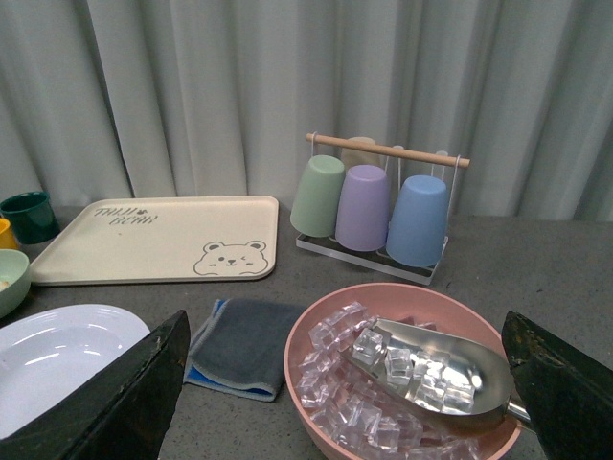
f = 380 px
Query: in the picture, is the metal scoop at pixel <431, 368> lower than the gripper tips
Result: Yes.
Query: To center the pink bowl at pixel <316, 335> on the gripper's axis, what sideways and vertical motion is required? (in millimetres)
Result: Right 1mm / down 208mm.
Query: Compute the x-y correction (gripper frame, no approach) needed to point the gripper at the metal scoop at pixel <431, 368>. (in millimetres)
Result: Right 101mm / down 199mm.
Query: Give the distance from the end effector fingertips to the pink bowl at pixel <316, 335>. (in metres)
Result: Approximately 0.290m.
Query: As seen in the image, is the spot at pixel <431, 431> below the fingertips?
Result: Yes.
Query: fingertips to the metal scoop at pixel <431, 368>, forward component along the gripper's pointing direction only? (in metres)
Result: Approximately 0.154m.
